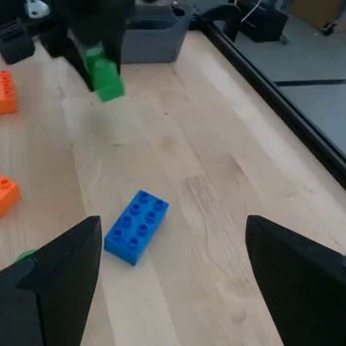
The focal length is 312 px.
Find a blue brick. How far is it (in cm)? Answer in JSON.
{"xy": [136, 224], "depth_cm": 26.8}
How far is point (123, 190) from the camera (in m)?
0.32
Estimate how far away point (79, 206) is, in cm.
29.5
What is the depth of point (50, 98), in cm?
40.4
